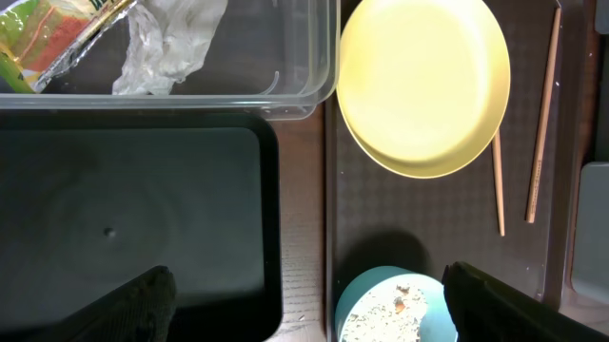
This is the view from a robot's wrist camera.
| distant one of the surface at (10, 146), the surface at (453, 271) | The surface at (10, 146) |
| distance between the surface at (588, 208) and the surface at (10, 146) | 578 mm |
| nearest pick (the surface at (285, 261), the surface at (490, 169)) | The surface at (285, 261) |
| the surface at (586, 42) depth estimate | 349 mm |
| the surface at (588, 208) or the surface at (76, 303) farther away | The surface at (588, 208) |
| 3D dist the surface at (76, 303) to the surface at (490, 169) | 412 mm |
| distance the surface at (453, 271) to the surface at (285, 261) | 219 mm |
